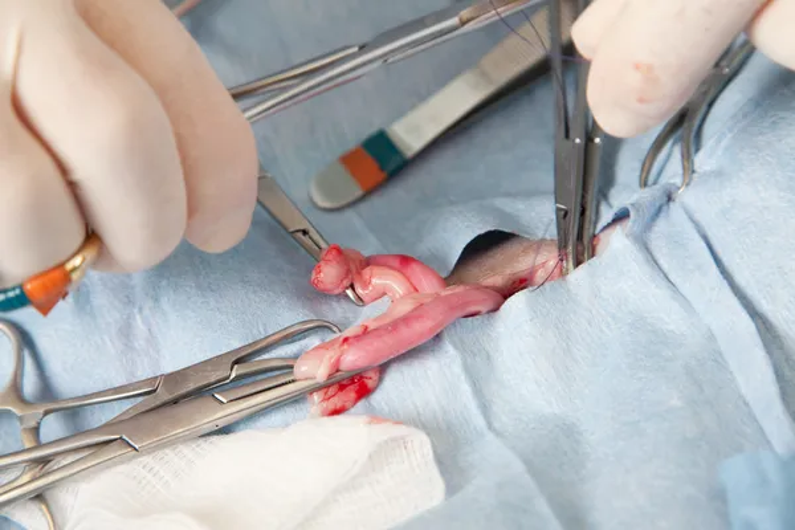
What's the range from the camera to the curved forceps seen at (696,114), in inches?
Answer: About 11.5 inches from the camera.
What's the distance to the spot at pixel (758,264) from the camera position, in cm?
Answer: Roughly 26.6 centimeters from the viewpoint.
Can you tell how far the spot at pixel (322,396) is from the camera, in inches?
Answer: 10.7 inches from the camera.
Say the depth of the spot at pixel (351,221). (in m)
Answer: Its depth is about 0.341 meters.
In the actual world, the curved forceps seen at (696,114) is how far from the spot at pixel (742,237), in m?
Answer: I get 0.038 meters.
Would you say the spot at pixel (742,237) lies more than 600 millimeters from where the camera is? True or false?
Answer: false
